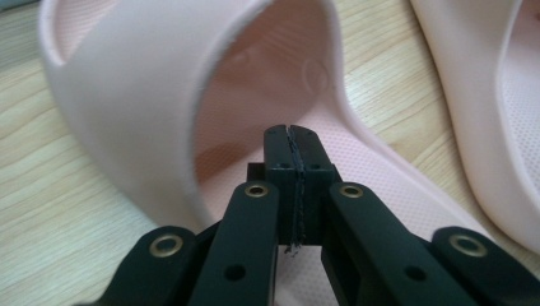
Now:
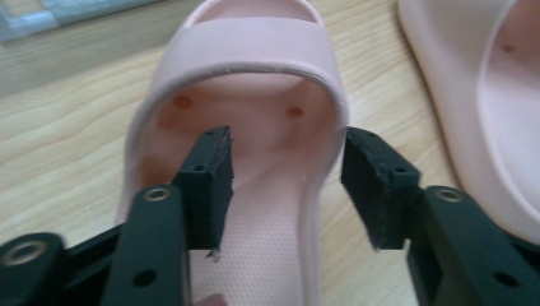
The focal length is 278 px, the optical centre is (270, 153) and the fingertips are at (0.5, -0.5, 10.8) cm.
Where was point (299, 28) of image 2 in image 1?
out of view
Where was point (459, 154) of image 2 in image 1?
[469, 151]
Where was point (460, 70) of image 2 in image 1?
[477, 45]
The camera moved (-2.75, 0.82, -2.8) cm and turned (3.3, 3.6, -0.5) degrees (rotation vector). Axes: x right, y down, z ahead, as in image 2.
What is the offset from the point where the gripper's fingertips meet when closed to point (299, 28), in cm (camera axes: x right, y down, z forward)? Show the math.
In image 1: out of view, so can't triangulate
Depth ≈ 10.1 cm
Right of the camera = (x - centre x) * depth / focal length = (299 - 270) * 10.1 / 278 = 1.1 cm
Down from the camera = (y - centre y) * depth / focal length = (28 - 153) * 10.1 / 278 = -4.5 cm
From the fingertips = (right, down, depth) - fingertips = (1.1, -4.5, 10.1) - (0.5, -0.5, 10.8) = (0.6, -4.0, -0.7) cm
Would closing now pinch that exact spot? no
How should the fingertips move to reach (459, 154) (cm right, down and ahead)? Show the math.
In image 1: (469, 151)
Lens distortion: small
Corrected for the turn = (469, 151) rotated by (-3.3, -3.6, 0.5) degrees = (444, 168)
Parallax in x = 444 - 459 = -15 px
Pixels from centre = 444 - 270 = 174 px
Depth = (focal length * move right - pixels from centre * move ahead) / parallax = (278 * (-2.75) - 174 * (-2.8)) / (-15) = (-764.5 - (-487.2)) / (-15) = -277.3 / (-15) = 18.5 cm
Right of the camera = (x - centre x) * depth / focal length = (459 - 270) * 18.5 / 278 = 12.6 cm
Down from the camera = (y - centre y) * depth / focal length = (154 - 153) * 18.5 / 278 = 0.1 cm
From the fingertips = (right, down, depth) - fingertips = (12.6, 0.1, 18.5) - (0.5, -0.5, 10.8) = (12.1, 0.6, 7.7) cm
Would closing now pinch that exact spot? no
